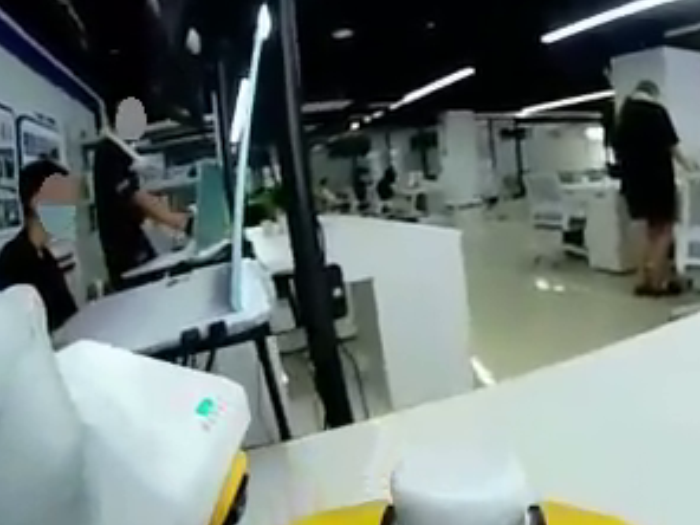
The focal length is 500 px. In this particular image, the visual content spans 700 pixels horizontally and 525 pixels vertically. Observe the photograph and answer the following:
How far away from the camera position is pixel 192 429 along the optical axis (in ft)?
0.308

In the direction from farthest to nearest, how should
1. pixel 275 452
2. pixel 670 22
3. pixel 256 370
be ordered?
pixel 670 22
pixel 256 370
pixel 275 452

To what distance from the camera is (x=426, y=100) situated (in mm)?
4976

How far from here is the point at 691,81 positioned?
13.046 feet

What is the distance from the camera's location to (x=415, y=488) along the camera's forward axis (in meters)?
0.101

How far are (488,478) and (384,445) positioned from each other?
14.88 inches

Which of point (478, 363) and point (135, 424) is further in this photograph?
point (478, 363)

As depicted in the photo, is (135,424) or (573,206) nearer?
(135,424)

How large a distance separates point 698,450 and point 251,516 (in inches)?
14.90

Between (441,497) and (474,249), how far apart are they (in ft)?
15.821

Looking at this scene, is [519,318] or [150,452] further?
[519,318]

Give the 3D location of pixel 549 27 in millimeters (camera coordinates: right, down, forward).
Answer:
(1852, -2372, 4277)

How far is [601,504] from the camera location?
0.298m

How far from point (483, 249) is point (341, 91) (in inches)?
85.81

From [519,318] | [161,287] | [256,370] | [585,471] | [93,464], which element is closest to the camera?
[93,464]

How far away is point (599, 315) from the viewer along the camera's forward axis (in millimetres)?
2867

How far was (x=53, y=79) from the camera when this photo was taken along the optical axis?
3.552 metres

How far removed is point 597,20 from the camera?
12.628 ft

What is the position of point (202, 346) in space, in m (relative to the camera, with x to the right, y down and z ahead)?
(-0.126, 0.068, 0.405)

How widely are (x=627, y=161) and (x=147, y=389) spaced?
345.2 cm

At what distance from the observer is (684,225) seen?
85.48 inches

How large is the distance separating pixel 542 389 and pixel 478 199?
461.5 cm

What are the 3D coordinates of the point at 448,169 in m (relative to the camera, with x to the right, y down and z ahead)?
(0.964, -0.944, 4.903)
